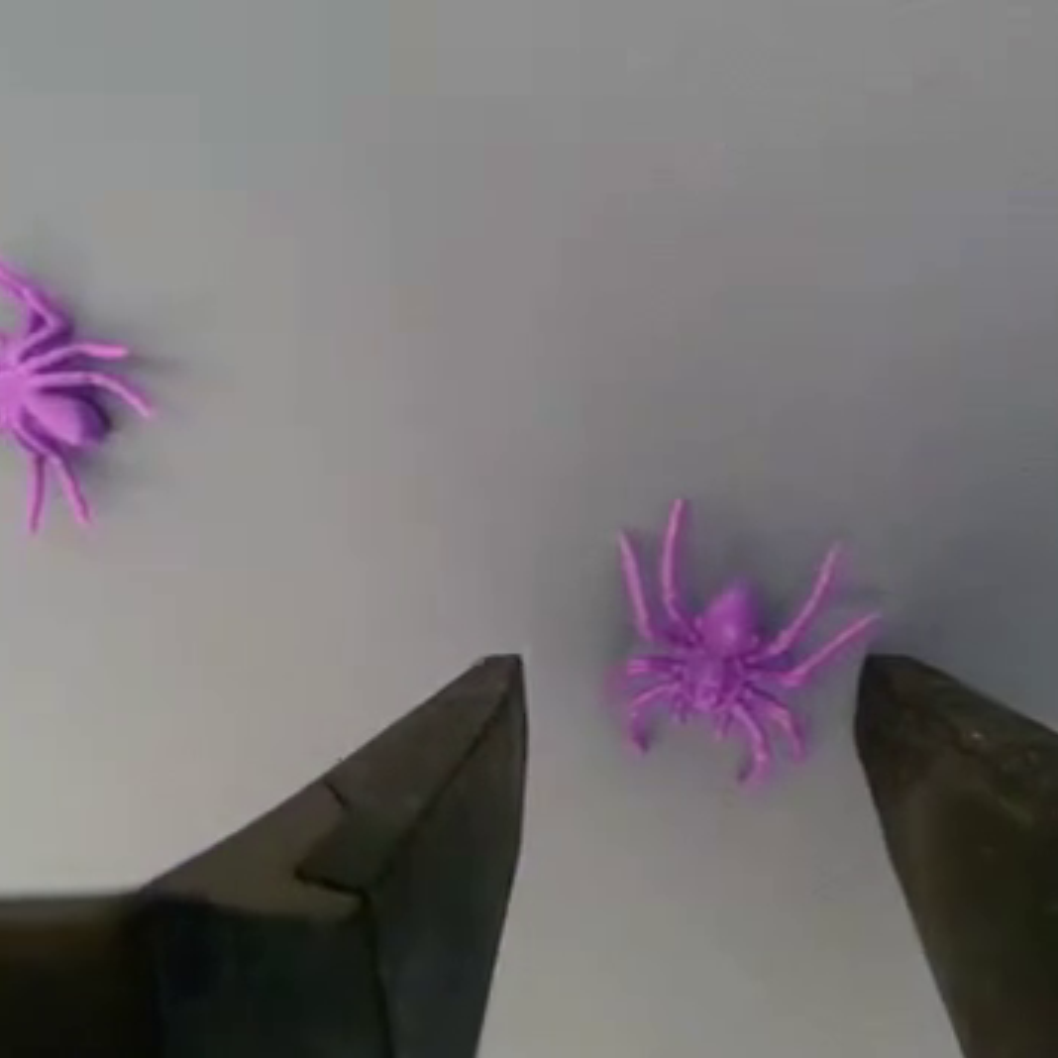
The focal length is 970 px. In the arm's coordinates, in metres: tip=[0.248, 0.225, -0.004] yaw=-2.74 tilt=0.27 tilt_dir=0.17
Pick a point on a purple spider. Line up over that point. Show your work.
Purple spider: pixel (723, 670)
Going straight down, the gripper lands at: (718, 700)
Error right in the picture ≈ 0.000 m
Error up in the picture ≈ 0.003 m
Picture right, in the arm's axes = (cos(yaw), sin(yaw)) = (cos(-2.74), sin(-2.74)) = (-0.920, -0.391)
Picture up, in the arm's axes = (-sin(yaw), cos(yaw)) = (0.391, -0.920)
Move = error right × picture right + error up × picture up = 0.000 × (-0.920, -0.391) + 0.003 × (0.391, -0.920) = (0.001, -0.003) m
Target = tip + move = (0.248, 0.225) + (0.001, -0.003) = (0.249, 0.222) m
Distance to move = √(0.001² + (-0.003)²) = 0.003 m
Lined up before moving (within 0.02 m)? 0.003 < 0.02, so yes
